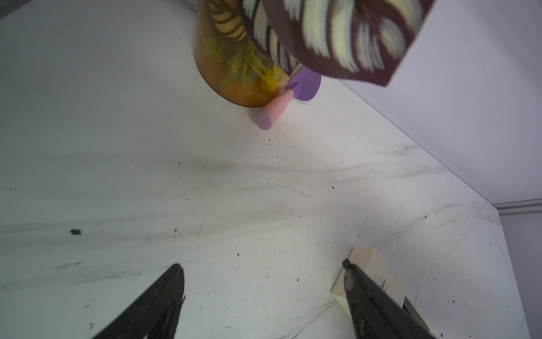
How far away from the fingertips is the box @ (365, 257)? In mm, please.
232
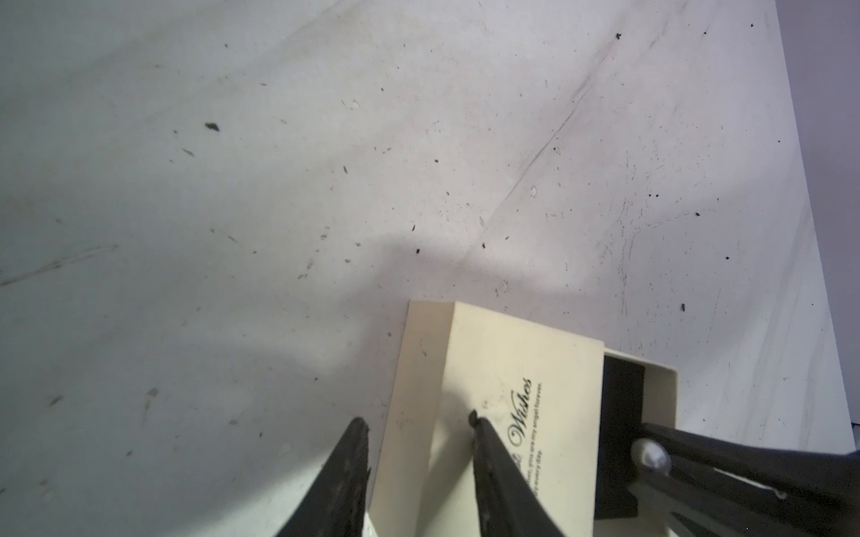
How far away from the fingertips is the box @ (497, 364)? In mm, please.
32
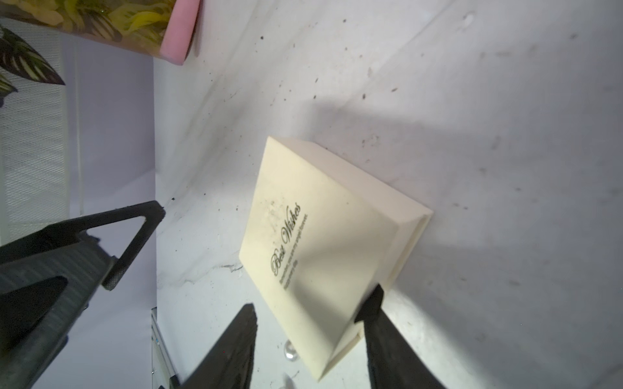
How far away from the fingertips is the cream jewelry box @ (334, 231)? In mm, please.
37
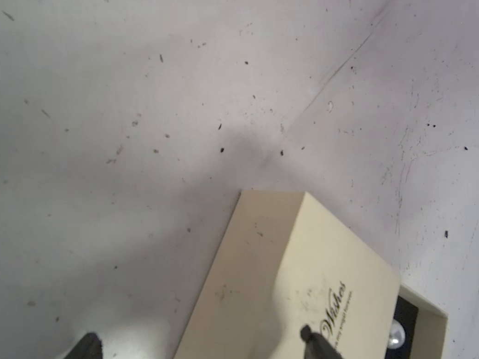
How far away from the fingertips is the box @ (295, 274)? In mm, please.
37
